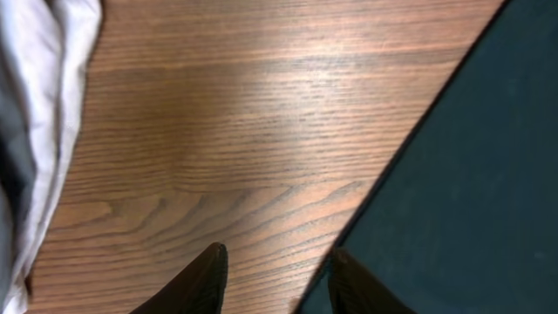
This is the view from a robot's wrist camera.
Robot, is the black fabric at pixel column 450, row 234 under 30 centimetres from your finger tips? Write 1 for yes and 0 for no. Answer: 1
